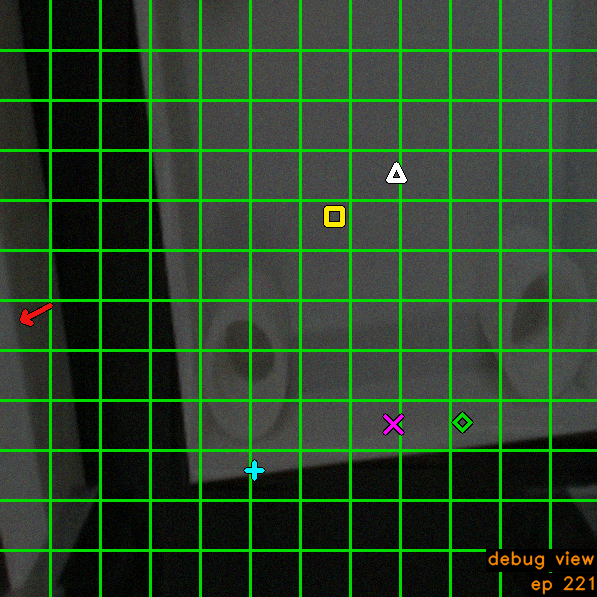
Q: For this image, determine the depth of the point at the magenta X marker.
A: 6.6 inches
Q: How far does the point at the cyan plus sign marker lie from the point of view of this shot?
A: 6.6 inches
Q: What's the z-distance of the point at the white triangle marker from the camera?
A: 6.9 inches
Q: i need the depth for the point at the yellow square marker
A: 7.0 inches
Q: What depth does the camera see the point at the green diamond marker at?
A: 6.4 inches
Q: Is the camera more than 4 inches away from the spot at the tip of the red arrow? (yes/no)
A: Yes
